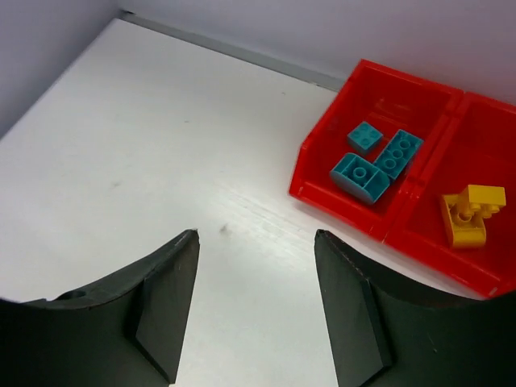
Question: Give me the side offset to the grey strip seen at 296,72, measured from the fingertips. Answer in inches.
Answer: 2.4 in to the right

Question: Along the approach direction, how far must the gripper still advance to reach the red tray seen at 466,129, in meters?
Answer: 0.209 m

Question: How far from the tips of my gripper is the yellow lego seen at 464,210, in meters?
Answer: 0.277 m

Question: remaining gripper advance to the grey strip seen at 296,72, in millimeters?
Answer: 390 mm

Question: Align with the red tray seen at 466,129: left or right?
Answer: Right

